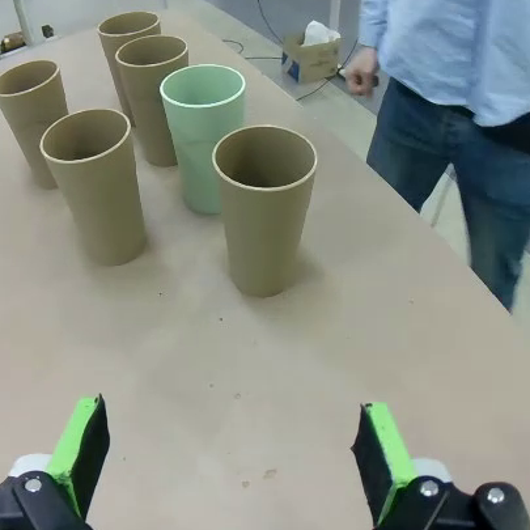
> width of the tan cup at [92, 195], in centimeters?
7.4 cm, roughly.
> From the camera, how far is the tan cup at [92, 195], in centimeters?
I'd say 43.2 cm.
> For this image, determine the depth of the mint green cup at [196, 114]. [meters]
0.440 m, roughly.
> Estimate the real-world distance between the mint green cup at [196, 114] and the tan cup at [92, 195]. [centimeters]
12.8 cm
